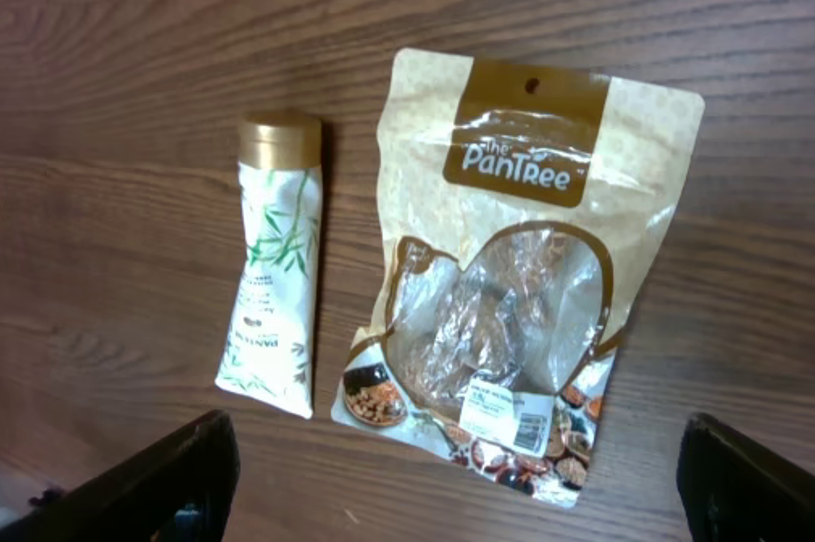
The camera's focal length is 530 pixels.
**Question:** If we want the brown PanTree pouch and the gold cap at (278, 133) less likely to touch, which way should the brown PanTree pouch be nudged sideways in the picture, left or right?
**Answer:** Right

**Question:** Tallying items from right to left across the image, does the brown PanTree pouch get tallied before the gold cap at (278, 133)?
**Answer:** Yes

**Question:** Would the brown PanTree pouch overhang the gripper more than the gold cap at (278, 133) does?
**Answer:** Yes

